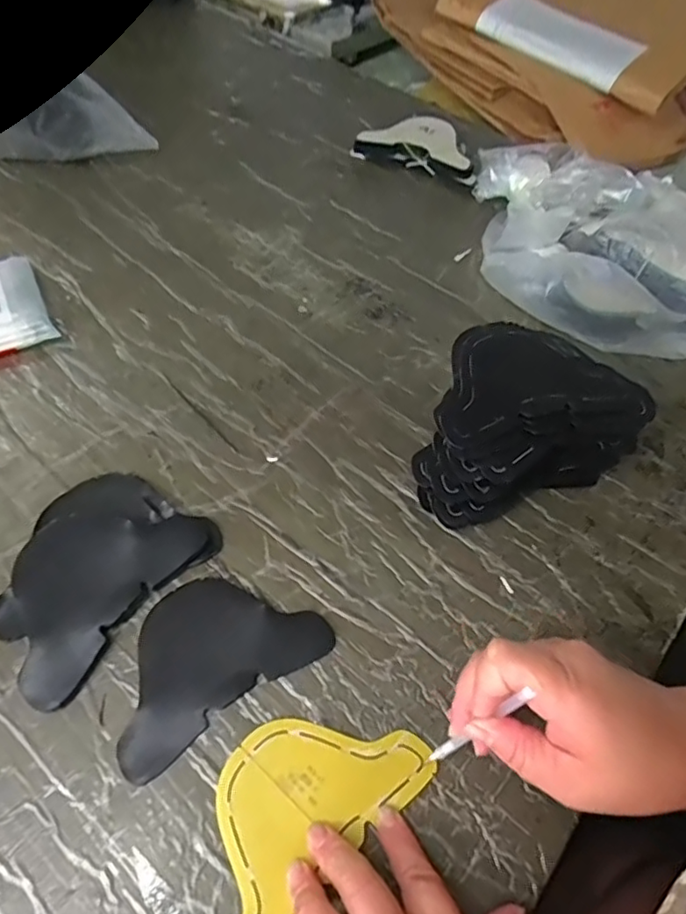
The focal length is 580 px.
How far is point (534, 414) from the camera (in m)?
0.397
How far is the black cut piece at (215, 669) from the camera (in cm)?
37.4
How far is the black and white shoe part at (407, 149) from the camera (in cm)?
69.5
